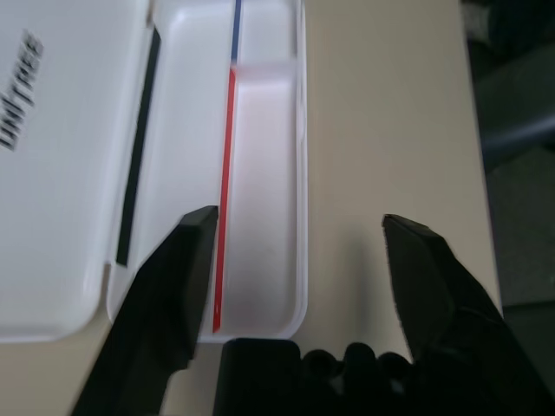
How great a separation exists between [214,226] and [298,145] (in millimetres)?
75

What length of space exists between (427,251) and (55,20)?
0.622 ft

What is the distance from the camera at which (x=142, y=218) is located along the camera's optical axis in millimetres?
169

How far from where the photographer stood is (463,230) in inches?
6.04

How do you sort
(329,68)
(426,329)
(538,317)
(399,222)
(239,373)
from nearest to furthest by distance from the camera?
(239,373)
(426,329)
(399,222)
(329,68)
(538,317)

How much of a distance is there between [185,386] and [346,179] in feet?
0.389

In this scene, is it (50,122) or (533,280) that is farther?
(533,280)

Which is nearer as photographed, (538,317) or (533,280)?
(538,317)

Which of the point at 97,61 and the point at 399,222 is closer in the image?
the point at 399,222

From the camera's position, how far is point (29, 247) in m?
0.137

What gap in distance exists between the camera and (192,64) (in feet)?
0.642

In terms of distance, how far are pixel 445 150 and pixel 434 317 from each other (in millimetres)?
111

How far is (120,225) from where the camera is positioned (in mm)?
165

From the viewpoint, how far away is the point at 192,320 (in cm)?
8.3

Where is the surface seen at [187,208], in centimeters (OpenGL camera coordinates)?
(-4.4, 0.1, -16.8)

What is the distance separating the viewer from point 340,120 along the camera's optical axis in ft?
0.587

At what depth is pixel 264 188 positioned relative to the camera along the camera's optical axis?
0.167 m

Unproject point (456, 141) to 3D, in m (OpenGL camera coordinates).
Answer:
(0.088, 0.034, -0.167)

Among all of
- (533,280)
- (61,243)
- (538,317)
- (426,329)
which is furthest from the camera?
(533,280)

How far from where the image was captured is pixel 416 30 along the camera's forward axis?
0.628 feet

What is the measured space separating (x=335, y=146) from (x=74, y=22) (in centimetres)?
14.3

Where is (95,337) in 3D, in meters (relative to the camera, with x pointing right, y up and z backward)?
(-0.083, -0.058, -0.154)

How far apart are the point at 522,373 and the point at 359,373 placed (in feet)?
0.097
